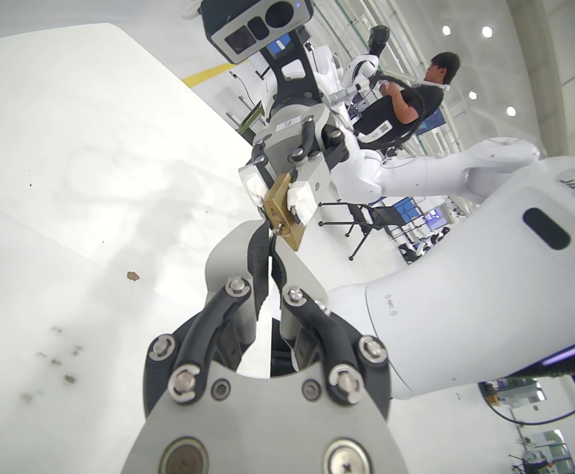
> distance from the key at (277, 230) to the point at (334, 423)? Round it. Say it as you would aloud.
Ten centimetres.
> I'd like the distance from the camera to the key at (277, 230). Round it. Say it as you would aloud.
Fourteen centimetres.
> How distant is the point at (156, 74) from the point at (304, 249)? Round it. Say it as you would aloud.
One hundred seventy-four centimetres.
